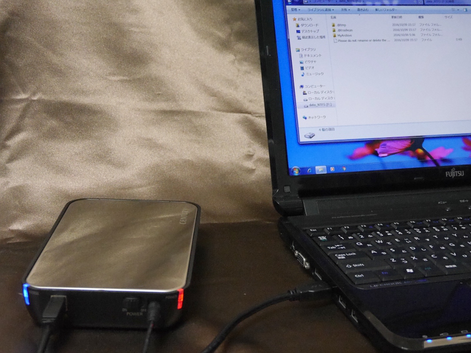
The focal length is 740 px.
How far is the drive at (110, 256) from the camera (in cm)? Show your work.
Endpoints: (22, 281), (191, 280)
Actual size ~ 14.8 cm
Apparent size = sqrt((191 - 22)**2 + (281 - 280)**2) = 169 px
Distance from the camera = focal length * actual size / apparent size = 740 * 14.8 / 169 = 64.8 cm
